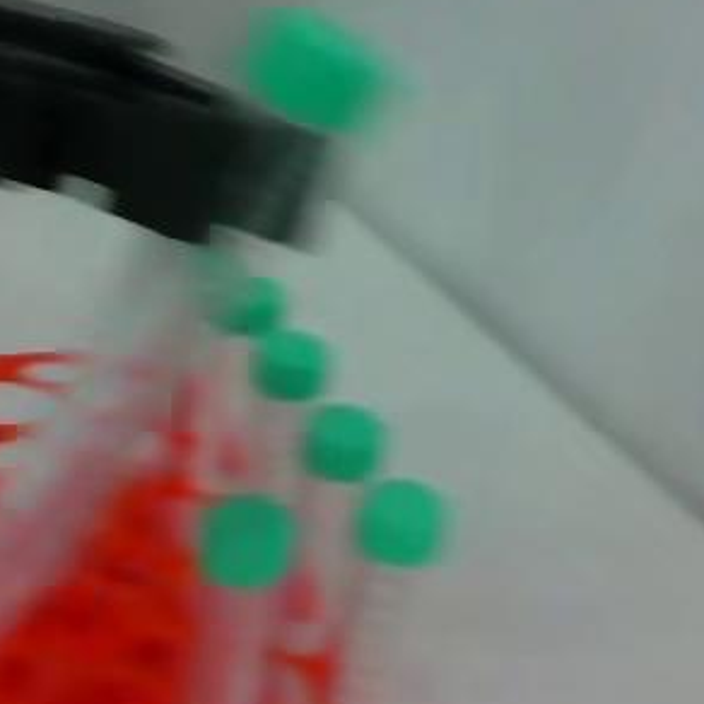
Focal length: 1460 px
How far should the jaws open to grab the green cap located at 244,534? 1.9 centimeters
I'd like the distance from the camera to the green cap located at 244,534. 29.9 centimeters
